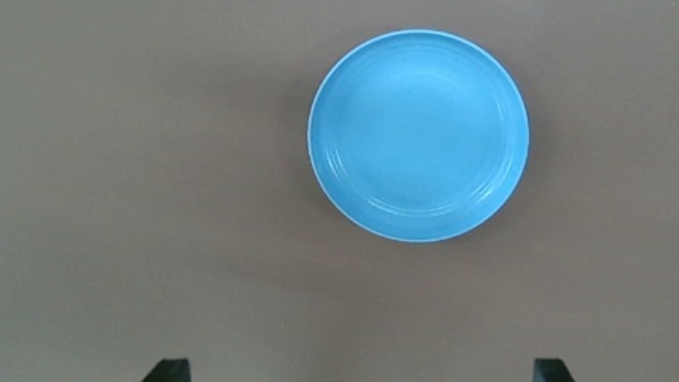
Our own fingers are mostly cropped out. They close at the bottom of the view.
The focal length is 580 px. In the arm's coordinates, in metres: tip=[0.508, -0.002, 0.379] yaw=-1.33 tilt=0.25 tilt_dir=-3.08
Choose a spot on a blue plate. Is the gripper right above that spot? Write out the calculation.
Blue plate: pixel (417, 119)
Spot straight below the gripper: (407, 84)
Offset right in the picture: about 0.010 m
Offset up in the picture: about -0.032 m
Picture right, in the arm's axes = (cos(yaw), sin(yaw)) = (cos(-1.33), sin(-1.33)) = (0.238, -0.971)
Picture up, in the arm's axes = (-sin(yaw), cos(yaw)) = (0.971, 0.238)
Move = offset right * picture right + offset up * picture up = 0.010 * (0.238, -0.971) + (-0.032) * (0.971, 0.238) = (-0.029, -0.017) m
Target = tip + move = (0.508, -0.002) + (-0.029, -0.017) = (0.479, -0.019) m
Distance to move = sqrt((-0.029)^2 + (-0.017)^2) = 0.034 m
Lined up (within 0.02 m)? 0.034 >= 0.02, so no
